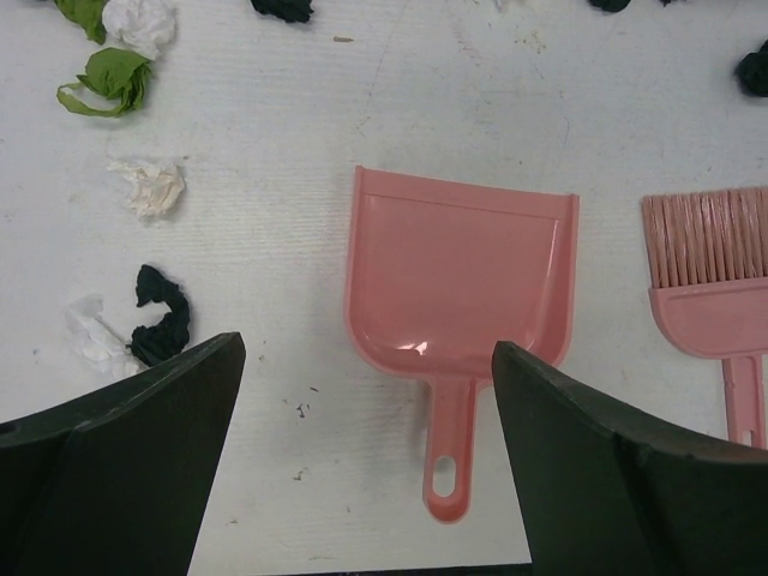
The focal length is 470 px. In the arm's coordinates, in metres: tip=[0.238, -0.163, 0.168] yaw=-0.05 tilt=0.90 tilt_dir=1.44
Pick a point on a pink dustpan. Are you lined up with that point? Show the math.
Pink dustpan: at (462, 269)
Where the gripper would land if lowered straight down: (352, 323)
Error right in the picture ≈ 0.071 m
Error up in the picture ≈ 0.035 m
Picture right, in the arm's axes = (cos(yaw), sin(yaw)) = (cos(-0.05), sin(-0.05)) = (0.999, -0.050)
Picture up, in the arm's axes = (-sin(yaw), cos(yaw)) = (0.050, 0.999)
Move = error right × picture right + error up × picture up = 0.071 × (0.999, -0.050) + 0.035 × (0.050, 0.999) = (0.073, 0.031) m
New position = tip + move = (0.238, -0.163) + (0.073, 0.031) = (0.311, -0.132) m
Length of the move = √(0.073² + 0.031²) = 0.079 m
Lined up (within 0.02 m)? 0.079 ≥ 0.02, so no
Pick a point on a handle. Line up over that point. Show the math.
Handle: at (451, 419)
Where the gripper would land if lowered straight down: (352, 323)
Error right in the picture ≈ 0.058 m
Error up in the picture ≈ -0.055 m
Picture right, in the arm's axes = (cos(yaw), sin(yaw)) = (cos(-0.05), sin(-0.05)) = (0.999, -0.050)
Picture up, in the arm's axes = (-sin(yaw), cos(yaw)) = (0.050, 0.999)
Move = error right × picture right + error up × picture up = 0.058 × (0.999, -0.050) + (-0.055) × (0.050, 0.999) = (0.055, -0.058) m
New position = tip + move = (0.238, -0.163) + (0.055, -0.058) = (0.293, -0.221) m
Length of the move = √(0.055² + (-0.058)²) = 0.080 m
Already lined up (within 0.02 m)? 0.080 ≥ 0.02, so no
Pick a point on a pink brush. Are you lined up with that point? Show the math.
Pink brush: at (705, 239)
Where the gripper would land if lowered straight down: (352, 323)
Error right in the picture ≈ 0.239 m
Error up in the picture ≈ 0.057 m
Picture right, in the arm's axes = (cos(yaw), sin(yaw)) = (cos(-0.05), sin(-0.05)) = (0.999, -0.050)
Picture up, in the arm's axes = (-sin(yaw), cos(yaw)) = (0.050, 0.999)
Move = error right × picture right + error up × picture up = 0.239 × (0.999, -0.050) + 0.057 × (0.050, 0.999) = (0.242, 0.045) m
New position = tip + move = (0.238, -0.163) + (0.242, 0.045) = (0.480, -0.118) m
Length of the move = √(0.242² + 0.045²) = 0.246 m
Lined up (within 0.02 m)? 0.246 ≥ 0.02, so no
